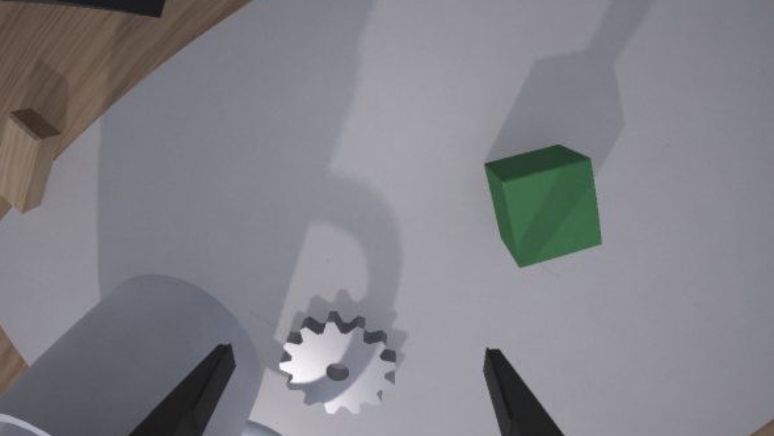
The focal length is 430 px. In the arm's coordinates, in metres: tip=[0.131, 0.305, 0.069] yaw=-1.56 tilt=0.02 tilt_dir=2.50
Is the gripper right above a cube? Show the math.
Cube: at (545, 204)
Where the gripper would land: (367, 284)
Offset right in the picture ≈ 0.053 m
Offset up in the picture ≈ 0.040 m
Picture right, in the arm's axes = (cos(yaw), sin(yaw)) = (cos(-1.56), sin(-1.56)) = (0.011, -1.000)
Picture up, in the arm's axes = (-sin(yaw), cos(yaw)) = (1.000, 0.011)
Move = offset right × picture right + offset up × picture up = 0.053 × (0.011, -1.000) + 0.040 × (1.000, 0.011) = (0.041, -0.053) m
New position = tip + move = (0.131, 0.305) + (0.041, -0.053) = (0.172, 0.252) m
Length of the move = √(0.041² + (-0.053)²) = 0.067 m
Lined up (within 0.02 m)? 0.067 ≥ 0.02, so no
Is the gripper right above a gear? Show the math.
Gear: at (344, 349)
Where the gripper would land: (367, 284)
Offset right in the picture ≈ -0.008 m
Offset up in the picture ≈ -0.024 m
Picture right, in the arm's axes = (cos(yaw), sin(yaw)) = (cos(-1.56), sin(-1.56)) = (0.011, -1.000)
Picture up, in the arm's axes = (-sin(yaw), cos(yaw)) = (1.000, 0.011)
Move = offset right × picture right + offset up × picture up = -0.008 × (0.011, -1.000) + (-0.024) × (1.000, 0.011) = (-0.024, 0.008) m
New position = tip + move = (0.131, 0.305) + (-0.024, 0.008) = (0.107, 0.313) m
Length of the move = √((-0.024)² + 0.008²) = 0.025 m
Lined up (within 0.02 m)? 0.025 ≥ 0.02, so no
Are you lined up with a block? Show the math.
Block: at (25, 159)
Where the gripper would land: (367, 284)
Offset right in the picture ≈ -0.136 m
Offset up in the picture ≈ 0.057 m
Picture right, in the arm's axes = (cos(yaw), sin(yaw)) = (cos(-1.56), sin(-1.56)) = (0.011, -1.000)
Picture up, in the arm's axes = (-sin(yaw), cos(yaw)) = (1.000, 0.011)
Move = offset right × picture right + offset up × picture up = -0.136 × (0.011, -1.000) + 0.057 × (1.000, 0.011) = (0.056, 0.137) m
New position = tip + move = (0.131, 0.305) + (0.056, 0.137) = (0.187, 0.442) m
Length of the move = √(0.056² + 0.137²) = 0.148 m
Lined up (within 0.02 m)? 0.148 ≥ 0.02, so no
